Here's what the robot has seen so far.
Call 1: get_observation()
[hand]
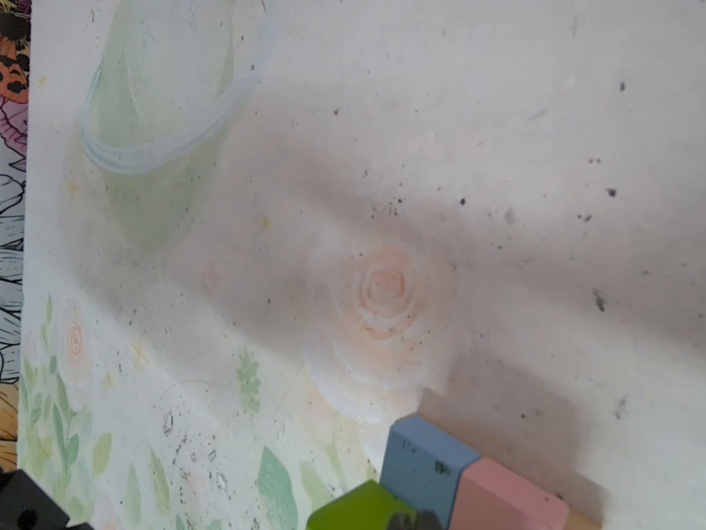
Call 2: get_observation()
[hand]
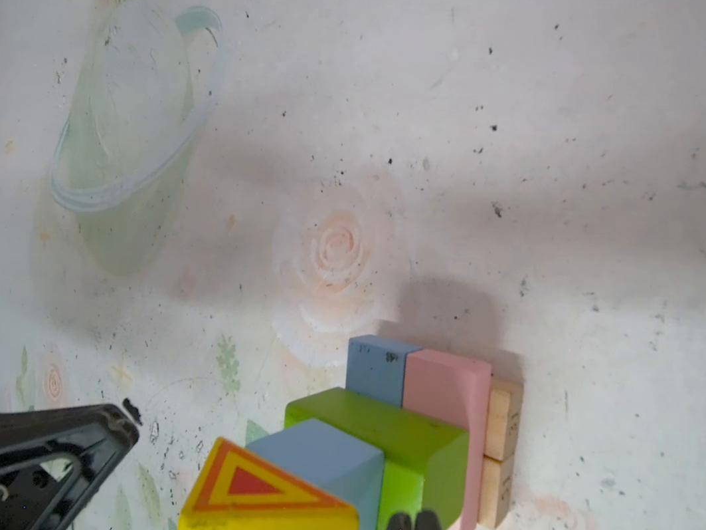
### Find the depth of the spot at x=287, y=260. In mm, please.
254mm

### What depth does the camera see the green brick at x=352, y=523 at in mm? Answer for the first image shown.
131mm

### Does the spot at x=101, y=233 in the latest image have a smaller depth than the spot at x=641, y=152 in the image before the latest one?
no

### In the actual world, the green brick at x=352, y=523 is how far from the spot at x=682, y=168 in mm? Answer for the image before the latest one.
134mm

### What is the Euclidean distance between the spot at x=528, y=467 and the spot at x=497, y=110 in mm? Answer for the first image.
116mm

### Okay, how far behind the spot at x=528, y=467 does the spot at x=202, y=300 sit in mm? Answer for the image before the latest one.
149mm

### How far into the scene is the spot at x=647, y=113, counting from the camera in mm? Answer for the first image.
119mm

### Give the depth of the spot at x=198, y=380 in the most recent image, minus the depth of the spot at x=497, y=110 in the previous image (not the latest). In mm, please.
157mm

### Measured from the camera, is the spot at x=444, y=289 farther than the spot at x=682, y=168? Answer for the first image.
yes

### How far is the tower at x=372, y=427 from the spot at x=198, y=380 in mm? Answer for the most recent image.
196mm

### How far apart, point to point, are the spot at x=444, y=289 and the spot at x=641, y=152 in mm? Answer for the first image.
78mm

